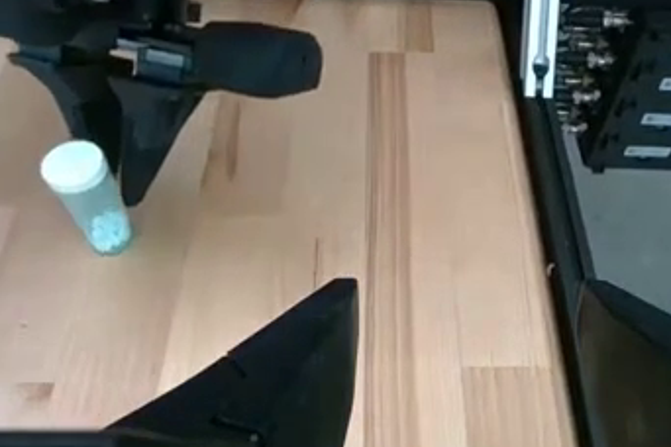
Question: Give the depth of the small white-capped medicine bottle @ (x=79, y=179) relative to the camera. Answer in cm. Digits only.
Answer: 29.1

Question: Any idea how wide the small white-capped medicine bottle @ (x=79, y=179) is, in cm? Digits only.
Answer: 2.5

